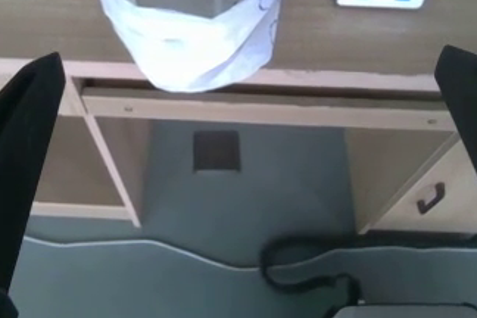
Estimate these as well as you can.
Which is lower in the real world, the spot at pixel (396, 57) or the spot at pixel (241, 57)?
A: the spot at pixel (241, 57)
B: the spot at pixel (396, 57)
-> B: the spot at pixel (396, 57)
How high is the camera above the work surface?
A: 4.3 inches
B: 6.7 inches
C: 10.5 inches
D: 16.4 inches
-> D: 16.4 inches
